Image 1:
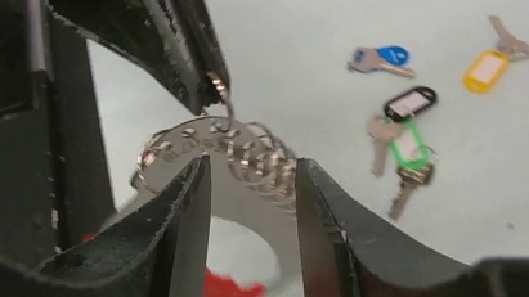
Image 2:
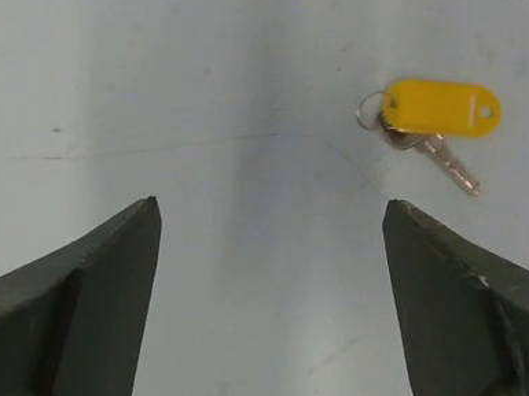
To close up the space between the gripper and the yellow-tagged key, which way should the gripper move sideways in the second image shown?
right
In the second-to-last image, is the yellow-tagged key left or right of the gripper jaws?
right
